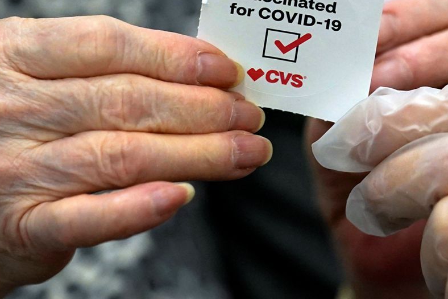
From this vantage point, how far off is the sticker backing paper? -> 19.0 centimeters
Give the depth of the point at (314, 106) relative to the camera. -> 19.4 centimeters
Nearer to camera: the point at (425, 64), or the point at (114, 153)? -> The point at (114, 153)
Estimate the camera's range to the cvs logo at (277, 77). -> 19.3 centimeters
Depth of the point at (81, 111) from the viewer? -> 17.6 centimeters
